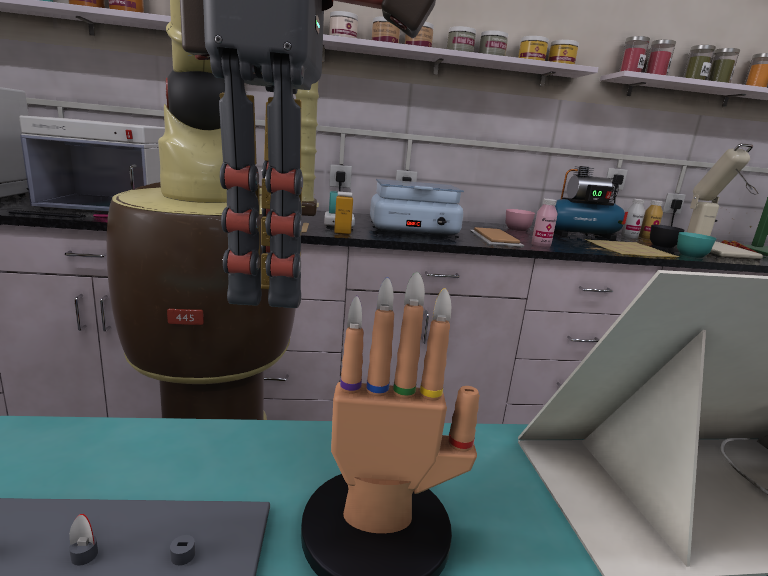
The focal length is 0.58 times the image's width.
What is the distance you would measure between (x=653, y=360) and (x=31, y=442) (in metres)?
0.647

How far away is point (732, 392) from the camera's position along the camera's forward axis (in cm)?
50.6

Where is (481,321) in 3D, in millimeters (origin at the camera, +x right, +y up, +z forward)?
(325, -112, 1527)

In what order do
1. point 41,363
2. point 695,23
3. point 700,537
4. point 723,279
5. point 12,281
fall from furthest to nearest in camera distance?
point 695,23, point 41,363, point 12,281, point 700,537, point 723,279

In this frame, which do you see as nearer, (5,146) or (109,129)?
(109,129)

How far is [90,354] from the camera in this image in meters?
1.427

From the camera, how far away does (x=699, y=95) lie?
1.841 metres

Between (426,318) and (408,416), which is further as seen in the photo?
(426,318)

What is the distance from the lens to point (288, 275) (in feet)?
0.929

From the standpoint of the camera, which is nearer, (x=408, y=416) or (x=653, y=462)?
(x=408, y=416)

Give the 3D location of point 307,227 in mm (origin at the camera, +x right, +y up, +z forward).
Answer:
(-245, 194, 1465)

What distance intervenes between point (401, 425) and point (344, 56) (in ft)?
5.312

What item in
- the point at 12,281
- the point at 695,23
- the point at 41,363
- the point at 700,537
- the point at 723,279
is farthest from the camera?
the point at 695,23

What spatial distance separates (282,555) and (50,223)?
1.296 metres

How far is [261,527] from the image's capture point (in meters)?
0.402

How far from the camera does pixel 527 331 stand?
5.107 ft

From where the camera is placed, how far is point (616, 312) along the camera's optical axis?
61.74 inches

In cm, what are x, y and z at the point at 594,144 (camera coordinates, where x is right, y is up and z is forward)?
(85.5, 58.3, 185.9)

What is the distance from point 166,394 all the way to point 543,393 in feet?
4.073

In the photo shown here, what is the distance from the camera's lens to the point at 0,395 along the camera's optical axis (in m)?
1.440

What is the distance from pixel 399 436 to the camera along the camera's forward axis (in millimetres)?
372

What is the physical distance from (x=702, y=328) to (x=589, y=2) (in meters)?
1.754

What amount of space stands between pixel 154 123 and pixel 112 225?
3.437 feet
